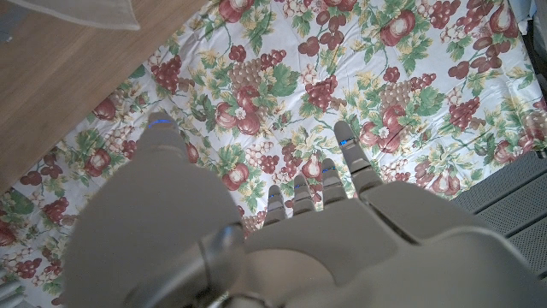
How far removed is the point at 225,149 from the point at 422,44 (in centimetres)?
57.2

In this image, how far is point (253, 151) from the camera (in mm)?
564

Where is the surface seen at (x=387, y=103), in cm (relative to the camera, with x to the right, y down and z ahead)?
(32.3, -14.4, 52.3)

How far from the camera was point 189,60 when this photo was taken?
48.0 cm

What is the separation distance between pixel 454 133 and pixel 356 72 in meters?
0.342

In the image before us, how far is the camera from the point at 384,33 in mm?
479

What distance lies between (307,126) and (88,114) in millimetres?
601

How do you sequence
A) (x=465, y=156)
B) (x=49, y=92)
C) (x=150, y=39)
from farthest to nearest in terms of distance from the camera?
1. (x=465, y=156)
2. (x=150, y=39)
3. (x=49, y=92)

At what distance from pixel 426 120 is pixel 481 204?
3.336 ft

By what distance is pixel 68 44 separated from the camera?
1.003 feet

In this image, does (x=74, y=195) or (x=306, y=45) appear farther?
(x=74, y=195)

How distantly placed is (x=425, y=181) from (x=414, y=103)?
0.232m

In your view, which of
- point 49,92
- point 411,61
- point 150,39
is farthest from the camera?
point 411,61

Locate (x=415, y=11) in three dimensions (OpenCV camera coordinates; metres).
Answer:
(0.363, -0.339, 0.473)

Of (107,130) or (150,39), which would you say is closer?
(150,39)

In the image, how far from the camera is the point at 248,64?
0.499m

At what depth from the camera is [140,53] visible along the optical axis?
1.487 feet

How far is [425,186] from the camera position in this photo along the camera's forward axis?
59.6 cm

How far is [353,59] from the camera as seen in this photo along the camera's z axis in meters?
0.490

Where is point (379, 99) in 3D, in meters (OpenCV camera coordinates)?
(0.298, -0.151, 0.519)

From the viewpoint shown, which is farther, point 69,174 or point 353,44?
point 69,174

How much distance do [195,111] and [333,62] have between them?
0.383 meters

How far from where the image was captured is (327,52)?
1.592 feet
